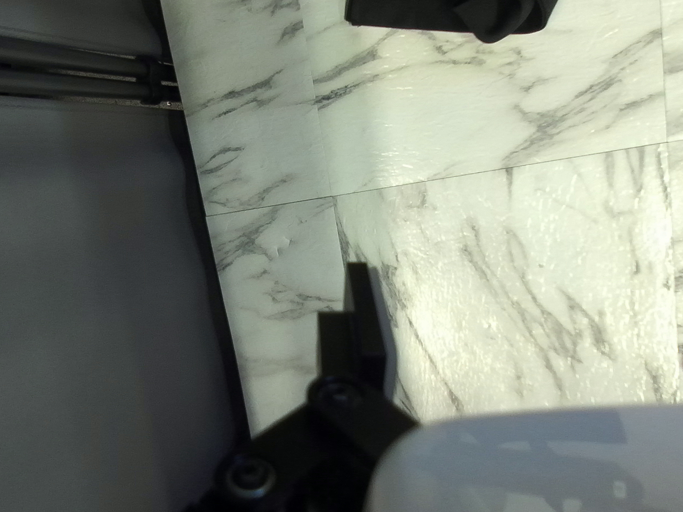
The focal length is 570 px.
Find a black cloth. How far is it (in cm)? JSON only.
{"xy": [496, 15], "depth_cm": 48.5}
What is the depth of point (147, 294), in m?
0.591
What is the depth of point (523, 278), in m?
0.559
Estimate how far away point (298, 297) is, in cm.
64.7
